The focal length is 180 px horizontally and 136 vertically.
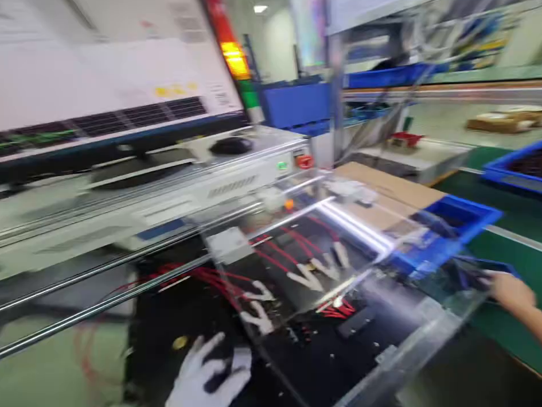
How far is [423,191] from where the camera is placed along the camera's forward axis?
0.586 m

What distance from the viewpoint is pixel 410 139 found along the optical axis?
85.3cm

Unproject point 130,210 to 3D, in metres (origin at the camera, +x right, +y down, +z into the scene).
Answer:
(-0.221, 0.016, 0.324)

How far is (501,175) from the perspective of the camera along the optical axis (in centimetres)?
68.1

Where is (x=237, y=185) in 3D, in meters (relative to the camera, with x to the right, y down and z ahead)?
(-0.063, -0.046, 0.364)

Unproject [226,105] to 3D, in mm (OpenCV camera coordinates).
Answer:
(-87, -260, 386)

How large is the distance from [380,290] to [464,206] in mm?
419

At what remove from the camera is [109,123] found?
345mm

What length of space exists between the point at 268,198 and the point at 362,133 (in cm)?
93.1

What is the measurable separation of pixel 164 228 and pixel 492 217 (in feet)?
2.757

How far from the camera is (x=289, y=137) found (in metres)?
0.421

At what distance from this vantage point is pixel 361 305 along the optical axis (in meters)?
0.391

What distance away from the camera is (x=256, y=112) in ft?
1.483

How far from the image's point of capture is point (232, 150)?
1.308ft

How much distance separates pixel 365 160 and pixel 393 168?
0.157 metres

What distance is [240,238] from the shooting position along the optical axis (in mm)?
289
